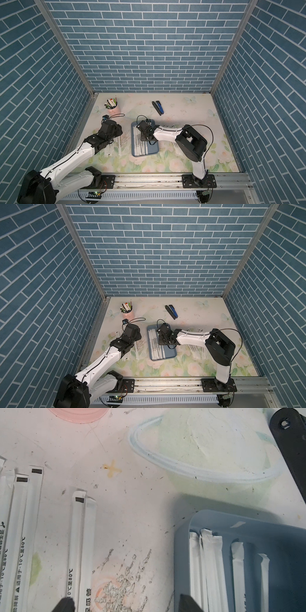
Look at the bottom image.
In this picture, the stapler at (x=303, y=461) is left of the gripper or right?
right

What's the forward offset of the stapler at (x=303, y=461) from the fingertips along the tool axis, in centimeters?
23.8 centimeters

